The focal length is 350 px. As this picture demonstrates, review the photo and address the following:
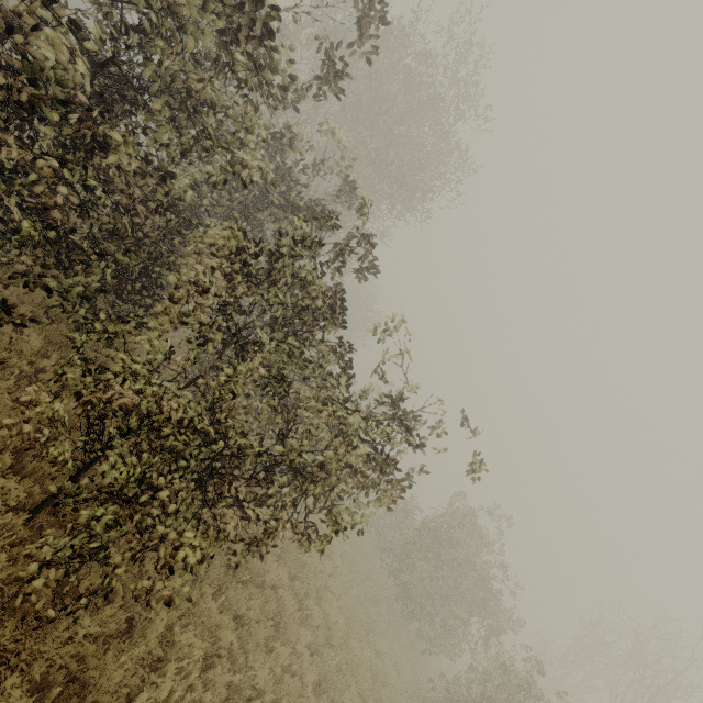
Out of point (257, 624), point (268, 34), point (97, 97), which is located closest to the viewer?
point (268, 34)

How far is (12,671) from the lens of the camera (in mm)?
3805

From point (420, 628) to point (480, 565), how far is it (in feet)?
14.1

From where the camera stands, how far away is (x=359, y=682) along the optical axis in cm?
969

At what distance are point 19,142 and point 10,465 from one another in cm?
432

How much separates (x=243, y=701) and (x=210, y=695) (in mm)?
1149

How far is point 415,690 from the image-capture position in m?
13.3

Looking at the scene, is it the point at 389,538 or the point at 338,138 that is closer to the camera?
the point at 338,138

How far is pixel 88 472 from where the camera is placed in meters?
6.07

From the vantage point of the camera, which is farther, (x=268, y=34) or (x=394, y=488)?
(x=394, y=488)

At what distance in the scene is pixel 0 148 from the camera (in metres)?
3.59

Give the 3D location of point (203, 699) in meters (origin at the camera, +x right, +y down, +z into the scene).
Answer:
(-2.27, 5.34, 5.40)

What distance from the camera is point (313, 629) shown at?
962 centimetres

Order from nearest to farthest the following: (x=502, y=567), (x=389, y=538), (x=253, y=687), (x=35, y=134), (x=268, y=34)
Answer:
(x=268, y=34)
(x=35, y=134)
(x=253, y=687)
(x=502, y=567)
(x=389, y=538)

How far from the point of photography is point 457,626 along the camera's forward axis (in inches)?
652

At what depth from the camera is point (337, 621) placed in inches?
452

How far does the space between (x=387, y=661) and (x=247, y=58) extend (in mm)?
16439

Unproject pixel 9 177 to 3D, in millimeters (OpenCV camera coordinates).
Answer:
(-4996, -2542, 5133)

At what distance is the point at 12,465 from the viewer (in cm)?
510

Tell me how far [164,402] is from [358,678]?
10.6 m

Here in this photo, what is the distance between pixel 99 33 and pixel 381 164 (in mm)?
14048

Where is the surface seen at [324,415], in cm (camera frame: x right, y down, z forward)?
(-32, 77, 422)

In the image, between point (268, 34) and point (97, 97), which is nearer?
point (268, 34)
